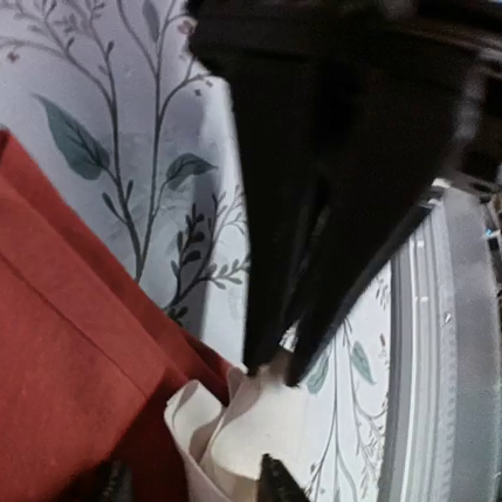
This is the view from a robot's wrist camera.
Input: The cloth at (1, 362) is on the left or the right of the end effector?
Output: It's left for the cloth at (1, 362).
